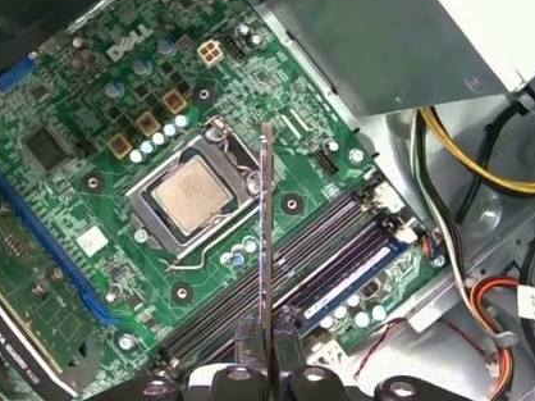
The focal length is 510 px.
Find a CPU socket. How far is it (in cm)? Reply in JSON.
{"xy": [199, 195], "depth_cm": 26.3}
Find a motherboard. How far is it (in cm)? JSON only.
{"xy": [55, 217], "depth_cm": 26.8}
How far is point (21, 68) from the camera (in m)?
0.264
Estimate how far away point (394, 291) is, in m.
0.273
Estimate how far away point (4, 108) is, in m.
0.267
